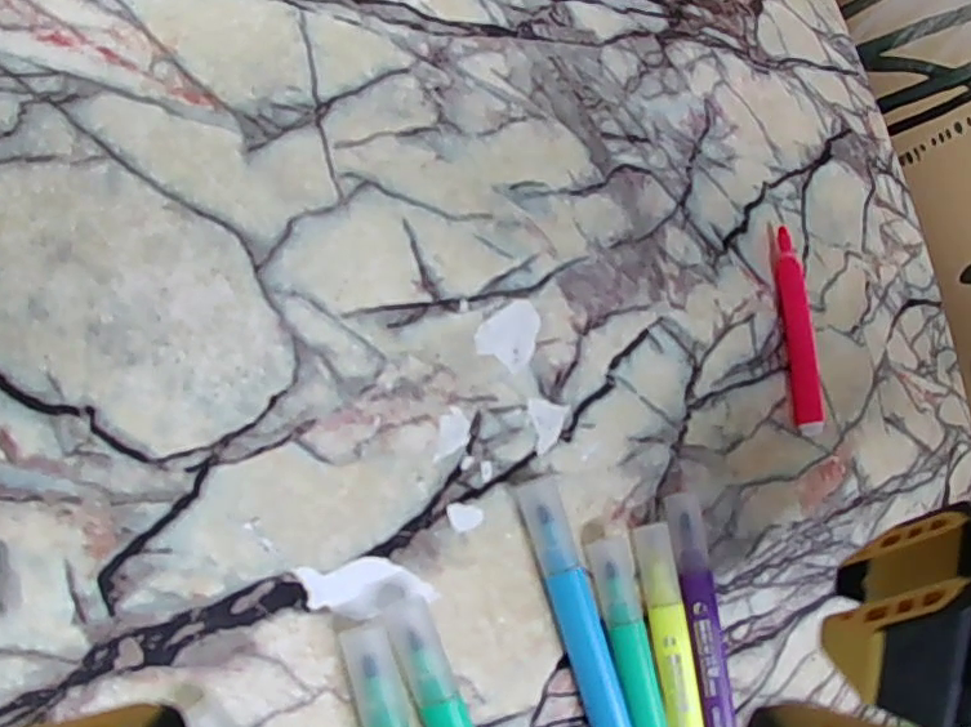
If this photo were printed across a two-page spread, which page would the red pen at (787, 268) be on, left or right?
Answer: right
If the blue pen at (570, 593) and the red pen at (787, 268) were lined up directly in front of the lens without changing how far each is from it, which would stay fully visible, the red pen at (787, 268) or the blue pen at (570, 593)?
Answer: the blue pen
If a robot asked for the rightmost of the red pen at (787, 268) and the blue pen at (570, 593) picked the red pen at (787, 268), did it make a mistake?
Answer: no
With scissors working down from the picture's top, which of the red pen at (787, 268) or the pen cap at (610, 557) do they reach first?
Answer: the red pen
